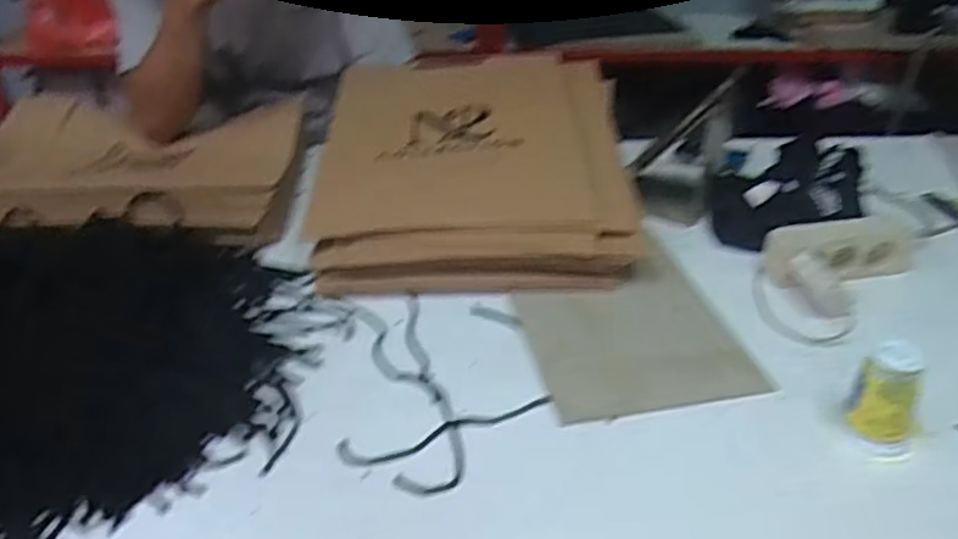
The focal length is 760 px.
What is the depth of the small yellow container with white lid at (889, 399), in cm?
61.9
